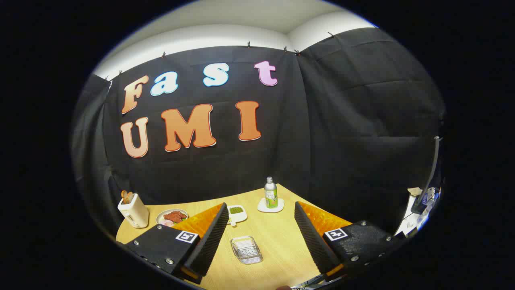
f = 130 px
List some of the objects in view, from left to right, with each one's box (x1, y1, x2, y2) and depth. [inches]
- blue letter: [150, 71, 178, 96], 25.3 in
- plate of meat: [156, 209, 188, 227], 18.9 in
- orange letter: [161, 104, 216, 152], 30.7 in
- blue letter: [203, 63, 229, 87], 30.3 in
- white dish: [227, 205, 247, 224], 21.4 in
- orange letter: [235, 101, 261, 141], 35.9 in
- pink letter: [254, 61, 278, 86], 35.4 in
- white dish: [258, 198, 284, 213], 25.0 in
- green bottle: [264, 177, 278, 208], 22.9 in

